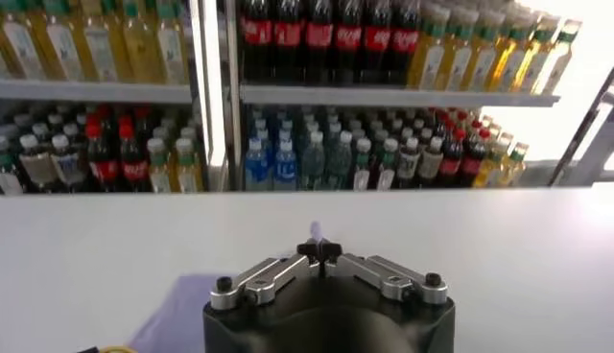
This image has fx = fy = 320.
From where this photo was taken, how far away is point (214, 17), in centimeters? 57.4 cm.
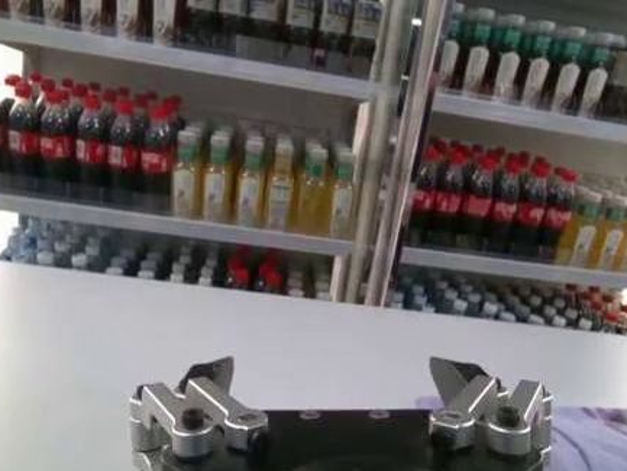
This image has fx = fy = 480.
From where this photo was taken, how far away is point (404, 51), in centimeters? 104.4 cm.
